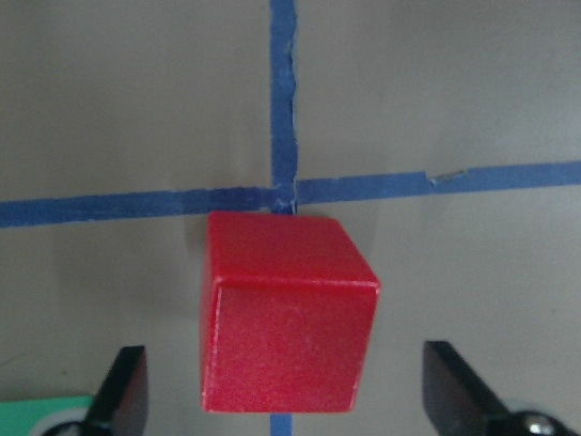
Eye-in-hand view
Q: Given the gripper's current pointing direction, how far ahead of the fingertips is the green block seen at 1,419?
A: Roughly 2.6 centimetres.
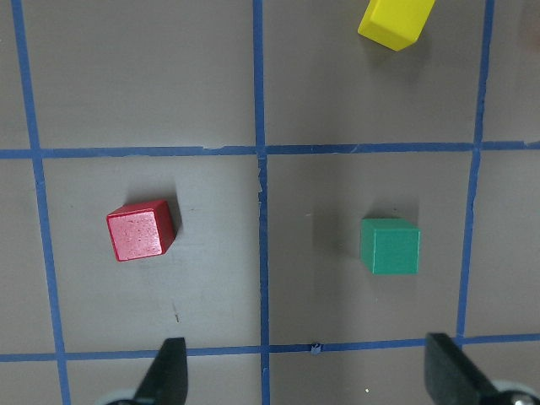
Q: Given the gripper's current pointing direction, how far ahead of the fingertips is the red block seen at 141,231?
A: Roughly 22.6 centimetres.
